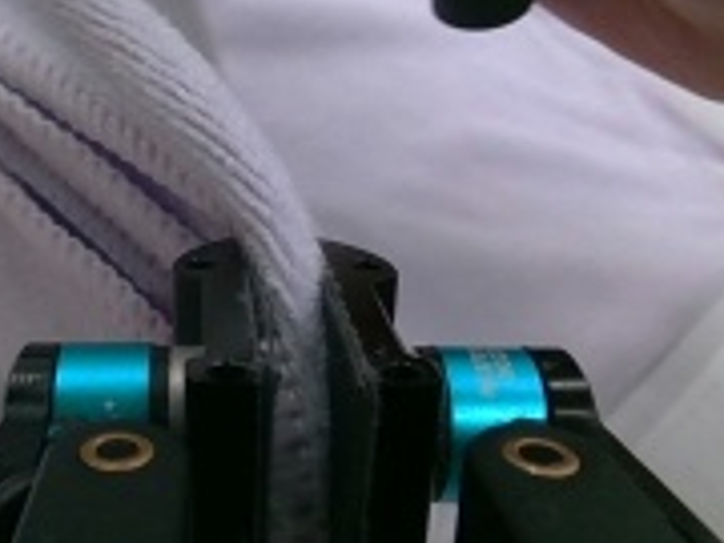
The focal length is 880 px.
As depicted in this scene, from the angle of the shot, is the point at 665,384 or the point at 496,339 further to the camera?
the point at 665,384

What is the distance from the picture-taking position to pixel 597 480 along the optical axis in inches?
2.83

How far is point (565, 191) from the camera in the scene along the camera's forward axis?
332 millimetres

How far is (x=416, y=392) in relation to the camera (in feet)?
0.263

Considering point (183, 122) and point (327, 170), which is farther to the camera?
point (327, 170)

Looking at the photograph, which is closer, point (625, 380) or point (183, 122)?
point (183, 122)

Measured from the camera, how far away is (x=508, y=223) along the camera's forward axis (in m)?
0.303

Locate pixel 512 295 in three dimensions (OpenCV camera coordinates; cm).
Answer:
(4.4, 0.7, 27.9)

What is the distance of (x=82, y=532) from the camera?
0.189 ft

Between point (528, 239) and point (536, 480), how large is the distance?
23.6 centimetres

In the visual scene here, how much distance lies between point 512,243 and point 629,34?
111 mm

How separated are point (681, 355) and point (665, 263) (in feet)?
0.146

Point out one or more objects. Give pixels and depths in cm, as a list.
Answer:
- towel (46, 94): 10.0 cm

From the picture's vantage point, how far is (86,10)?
99 millimetres

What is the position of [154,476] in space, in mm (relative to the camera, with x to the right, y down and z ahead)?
(-16, 16, 65)

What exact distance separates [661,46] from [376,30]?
17.6cm

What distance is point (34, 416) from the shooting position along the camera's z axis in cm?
7.8

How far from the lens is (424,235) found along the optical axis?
0.278 metres
